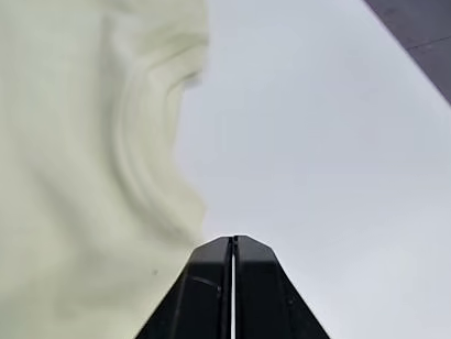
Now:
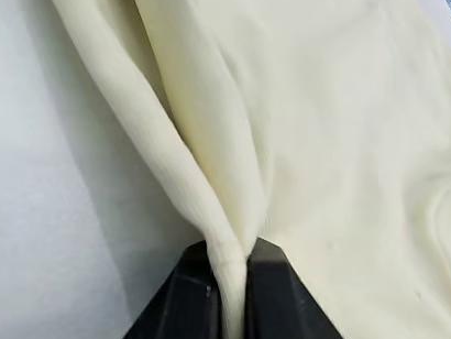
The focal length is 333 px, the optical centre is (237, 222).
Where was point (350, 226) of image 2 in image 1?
out of view
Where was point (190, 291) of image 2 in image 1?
on the gripper
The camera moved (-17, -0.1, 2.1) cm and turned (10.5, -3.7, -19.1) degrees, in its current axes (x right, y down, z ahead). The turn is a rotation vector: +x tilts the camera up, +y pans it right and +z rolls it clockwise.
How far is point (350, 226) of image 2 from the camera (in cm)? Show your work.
Same point in image 1: out of view, so can't triangulate
Estimated depth ≈ 12.9 cm
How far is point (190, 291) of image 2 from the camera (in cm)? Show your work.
Same point in image 1: it moves with the camera, so can't triangulate
Estimated depth ≈ 6.4 cm
